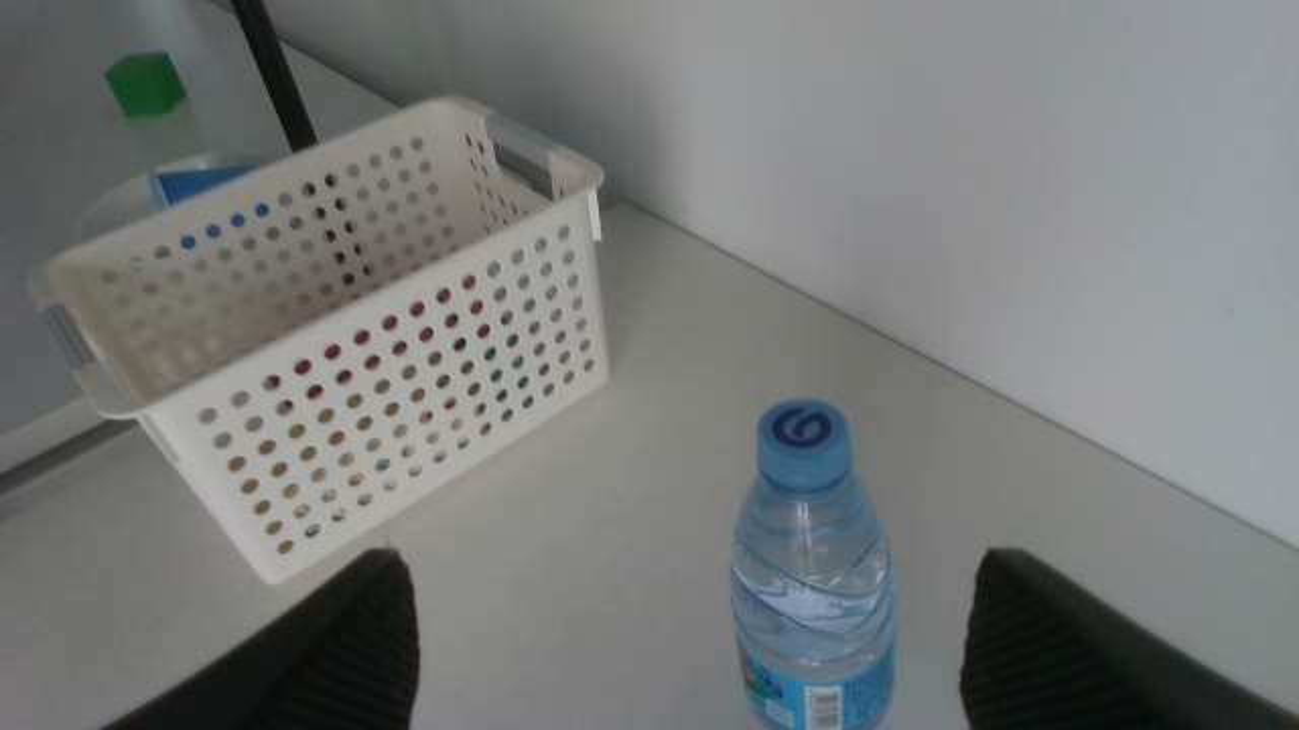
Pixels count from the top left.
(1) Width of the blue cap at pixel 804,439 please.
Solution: 30 millimetres
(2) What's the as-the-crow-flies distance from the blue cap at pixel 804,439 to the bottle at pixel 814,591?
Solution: 61 millimetres
